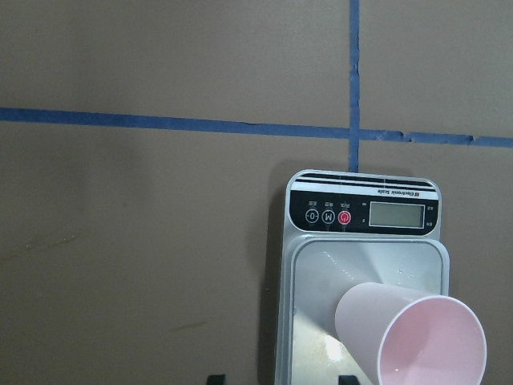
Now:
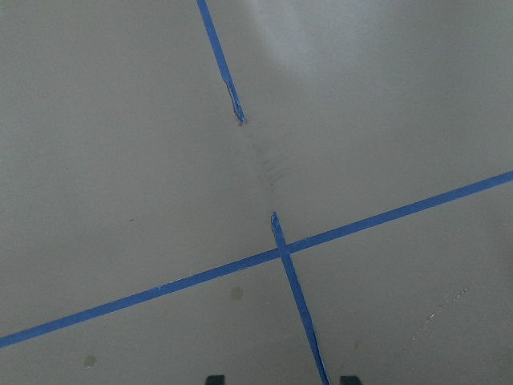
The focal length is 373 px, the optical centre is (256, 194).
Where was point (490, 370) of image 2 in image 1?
[60, 339]
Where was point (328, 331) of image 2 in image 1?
out of view
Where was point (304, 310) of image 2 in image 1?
out of view
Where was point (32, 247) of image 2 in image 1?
out of view
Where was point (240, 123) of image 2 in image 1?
out of view
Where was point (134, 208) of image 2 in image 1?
out of view
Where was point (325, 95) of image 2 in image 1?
out of view
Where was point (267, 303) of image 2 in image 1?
out of view
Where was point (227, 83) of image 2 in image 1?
out of view
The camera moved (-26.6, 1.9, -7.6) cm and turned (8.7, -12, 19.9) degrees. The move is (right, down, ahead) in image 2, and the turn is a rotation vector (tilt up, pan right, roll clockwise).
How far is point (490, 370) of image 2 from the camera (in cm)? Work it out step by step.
Same point in image 1: (60, 339)
Lens distortion: small
Corrected for the turn = (60, 339) rotated by (-8.7, 12, -19.9) degrees = (207, 442)
Disparity in x = 207 − 490 = -283 px
Pixels from centre = 207 − 256 = -49 px
Depth = (focal length × move right − pixels from centre × move ahead) ÷ disparity = (373 × (-26.6) − (-49) × (-7.6)) ÷ (-283) = (-9921.8 − 372.4) ÷ (-283) = -10294.2 ÷ (-283) = 36.4 cm
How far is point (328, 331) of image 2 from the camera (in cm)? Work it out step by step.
Same point in image 1: out of view, so can't triangulate
Depth ≈ 37.2 cm
